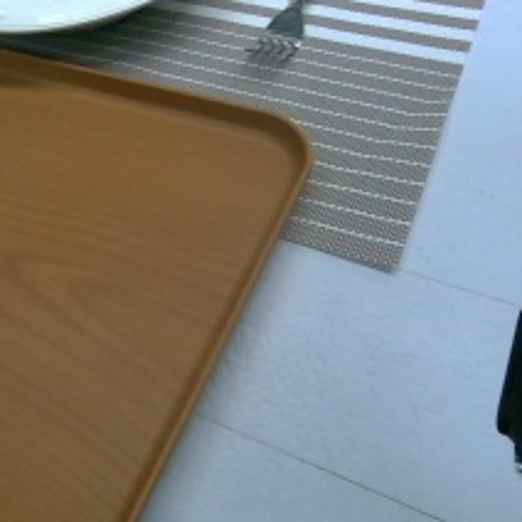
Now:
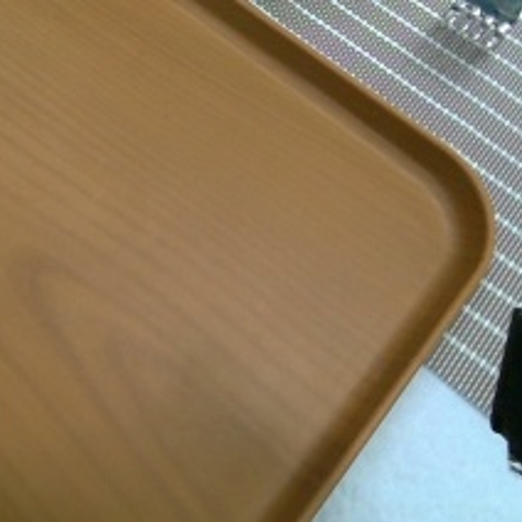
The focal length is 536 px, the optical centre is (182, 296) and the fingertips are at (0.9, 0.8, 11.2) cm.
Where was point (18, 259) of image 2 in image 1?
[0, 258]
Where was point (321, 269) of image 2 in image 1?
[206, 207]
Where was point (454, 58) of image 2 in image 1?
[268, 69]
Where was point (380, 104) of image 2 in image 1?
[217, 103]
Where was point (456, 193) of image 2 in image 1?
[285, 137]
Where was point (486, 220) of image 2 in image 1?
[304, 144]
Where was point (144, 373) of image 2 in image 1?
[99, 298]
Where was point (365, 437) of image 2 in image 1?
[247, 290]
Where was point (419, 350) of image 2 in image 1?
[275, 226]
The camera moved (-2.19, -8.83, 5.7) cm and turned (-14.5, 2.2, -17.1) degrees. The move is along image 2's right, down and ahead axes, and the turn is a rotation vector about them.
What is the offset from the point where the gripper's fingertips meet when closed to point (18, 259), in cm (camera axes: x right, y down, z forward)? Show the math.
In image 1: (0, 258)
Lens distortion: small
With the camera's turn undone = (0, 258) rotated by (14.5, -2.2, 17.1) degrees = (6, 56)
Shift in y = 56 - 259 = -203 px
Pixels from centre = 56 - 296 = -240 px
Depth = (focal length × move down - pixels from centre × move ahead) / shift = (536 × (-8.83) - (-240) × 5.7) / (-203) = (-4732.88 - (-1368)) / (-203) = -3364.88 / (-203) = 16.6 cm
Right of the camera = (x - centre x) × depth / focal length = (18 - 182) × 16.6 / 536 = -5.1 cm
Down from the camera = (y - centre y) × depth / focal length = (259 - 296) × 16.6 / 536 = -1.1 cm
From the fingertips = (right, down, depth) - fingertips = (-5.1, -1.1, 16.6) - (0.9, 0.8, 11.2) = (-6.0, -1.9, 5.4) cm
Is that point where the fingertips would close? no
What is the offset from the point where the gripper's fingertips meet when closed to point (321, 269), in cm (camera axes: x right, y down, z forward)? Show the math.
In image 1: (206, 207)
Lens distortion: small
With the camera's turn undone = (206, 207) rotated by (14.5, -2.2, 17.1) degrees = (235, 70)
Shift in y = 70 - 269 = -199 px
Pixels from centre = 70 - 296 = -226 px
Depth = (focal length × move down - pixels from centre × move ahead) / shift = (536 × (-8.83) - (-226) × 5.7) / (-199) = (-4732.88 - (-1288.2)) / (-199) = -3444.68 / (-199) = 17.3 cm
Right of the camera = (x - centre x) × depth / focal length = (321 - 182) × 17.3 / 536 = 4.5 cm
Down from the camera = (y - centre y) × depth / focal length = (269 - 296) × 17.3 / 536 = -0.9 cm
From the fingertips = (right, down, depth) - fingertips = (4.5, -0.9, 17.3) - (0.9, 0.8, 11.2) = (3.6, -1.7, 6.1) cm
Is that point where the fingertips would close? no
